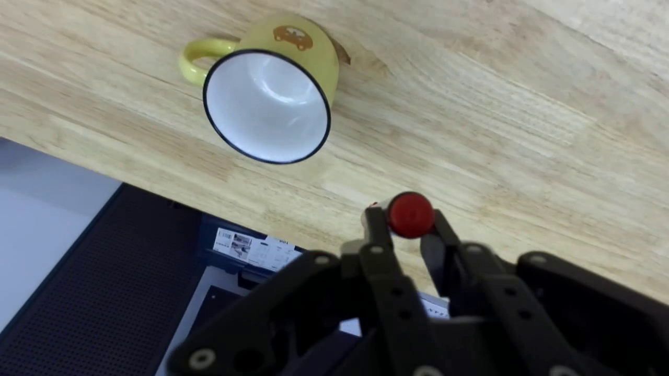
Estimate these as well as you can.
- Verify: the surface at (522,120) has smaller depth from the camera than the surface at (37,341).
- yes
- Camera-wise, the surface at (553,331) or the table at pixel (502,135), which is closer? Answer in a sentence.
- The surface at (553,331) is in front.
- Taking depth into account, what's the distance between the surface at (384,99) and the table at pixel (502,135) in cm? Answer in a sentence.
- The distance is about 11.9 cm.
- Estimate the distance from the camera to the surface at (216,302). [cm] Tell me briefly.
- Depth: 104.8 cm.
- I want to know how far the surface at (216,302) is from the surface at (522,120). [cm] Answer in a sentence.
- I'd say 93.2 cm.
- So how far away from us is the surface at (203,297) in this picture in cm? Tell me briefly.
- 106.0 cm.
- Would you say the surface at (84,57) lies more than 80 cm from where the camera is?
- no
- What's the distance to the surface at (384,99) from the camera position in cm? Tell me briefly.
- About 36.3 cm.
